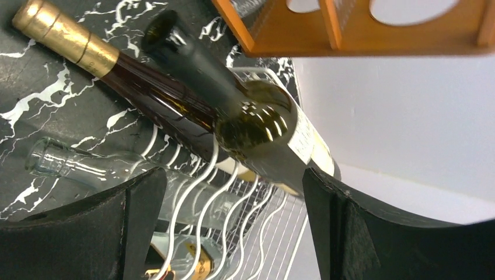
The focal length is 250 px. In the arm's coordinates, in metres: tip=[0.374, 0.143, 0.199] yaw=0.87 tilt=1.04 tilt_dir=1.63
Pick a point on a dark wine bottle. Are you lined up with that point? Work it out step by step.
Dark wine bottle: at (167, 102)
Where the gripper would land if lowered vertically: (101, 134)
Gap right in the picture: about 0.045 m
Gap up in the picture: about 0.032 m
Picture right, in the arm's axes = (cos(yaw), sin(yaw)) = (cos(0.87), sin(0.87)) = (0.645, 0.764)
Picture up, in the arm's axes = (-sin(yaw), cos(yaw)) = (-0.764, 0.645)
Move = gap right * picture right + gap up * picture up = 0.045 * (0.645, 0.764) + 0.032 * (-0.764, 0.645) = (0.005, 0.055) m
New position = tip + move = (0.374, 0.143) + (0.005, 0.055) = (0.379, 0.198) m
Distance to move = sqrt(0.005^2 + 0.055^2) = 0.055 m
Lined up (within 0.02 m)? 0.055 >= 0.02, so no
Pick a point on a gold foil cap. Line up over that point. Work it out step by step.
Gold foil cap: at (45, 24)
Where the gripper would land if lowered vertically: (101, 134)
Gap right in the picture: about -0.044 m
Gap up in the picture: about 0.091 m
Picture right, in the arm's axes = (cos(yaw), sin(yaw)) = (cos(0.87), sin(0.87)) = (0.645, 0.764)
Picture up, in the arm's axes = (-sin(yaw), cos(yaw)) = (-0.764, 0.645)
Move = gap right * picture right + gap up * picture up = -0.044 * (0.645, 0.764) + 0.091 * (-0.764, 0.645) = (-0.098, 0.025) m
New position = tip + move = (0.374, 0.143) + (-0.098, 0.025) = (0.276, 0.168) m
Distance to move = sqrt((-0.098)^2 + 0.025^2) = 0.101 m
Lined up before moving (within 0.02 m)? 0.101 >= 0.02, so no
